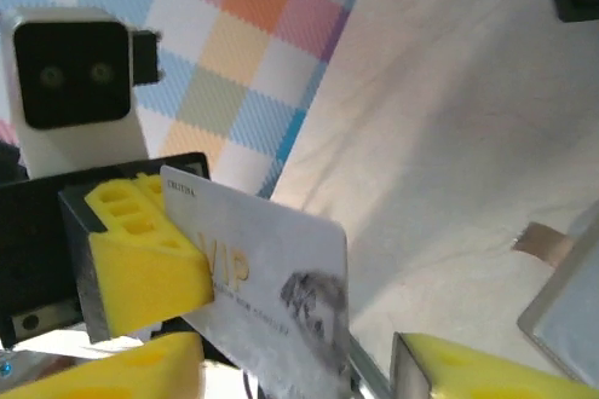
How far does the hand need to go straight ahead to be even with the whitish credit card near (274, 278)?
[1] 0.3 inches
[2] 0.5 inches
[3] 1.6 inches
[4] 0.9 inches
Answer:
[4]
